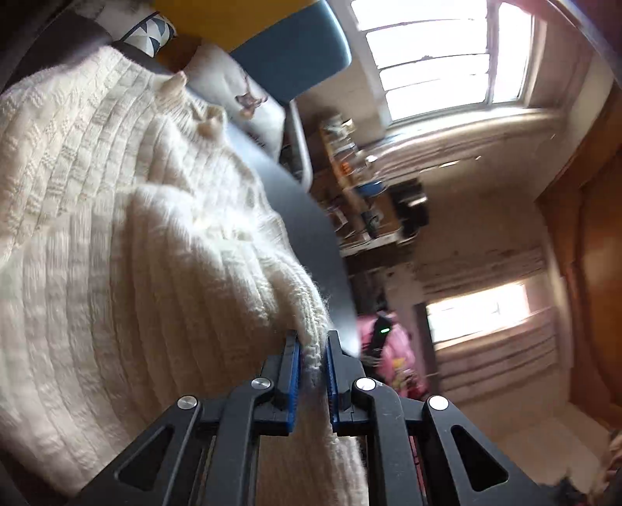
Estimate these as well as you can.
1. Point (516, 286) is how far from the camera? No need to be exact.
226 cm
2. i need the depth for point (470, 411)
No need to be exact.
225 cm
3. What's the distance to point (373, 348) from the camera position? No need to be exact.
33 cm
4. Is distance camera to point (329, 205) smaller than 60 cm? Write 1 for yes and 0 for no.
0
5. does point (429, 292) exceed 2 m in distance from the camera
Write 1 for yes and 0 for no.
1
